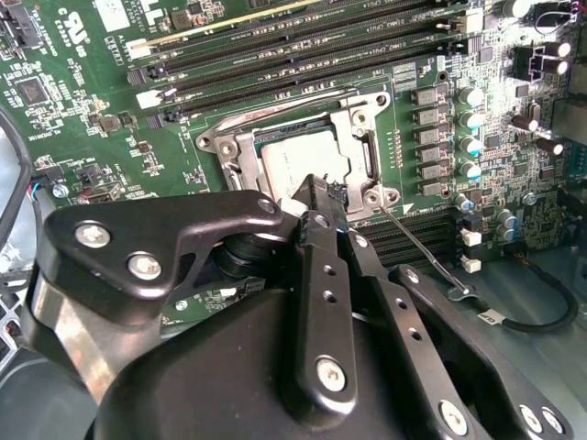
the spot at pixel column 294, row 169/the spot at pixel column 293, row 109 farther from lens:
the spot at pixel column 294, row 169
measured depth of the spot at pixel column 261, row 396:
6.3 cm
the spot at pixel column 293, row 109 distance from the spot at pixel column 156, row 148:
7.9 cm
